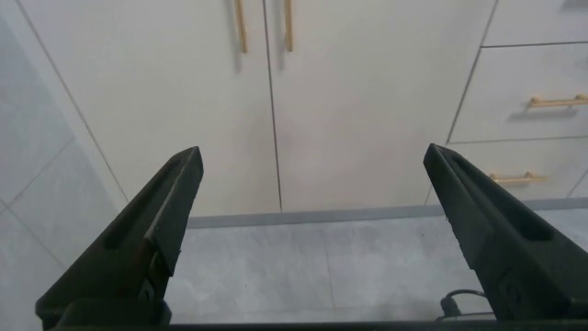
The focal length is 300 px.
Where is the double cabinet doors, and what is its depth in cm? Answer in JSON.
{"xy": [368, 92], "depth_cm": 59.3}
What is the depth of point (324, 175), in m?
0.735
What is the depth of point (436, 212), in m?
0.924
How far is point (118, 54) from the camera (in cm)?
53.0
